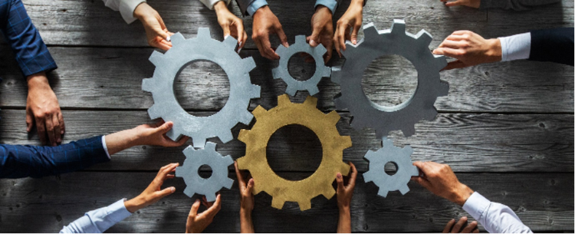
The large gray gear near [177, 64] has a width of 11.7 in.
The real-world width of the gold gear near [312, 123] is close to 11.4 in.
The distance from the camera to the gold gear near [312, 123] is 43.1 in.
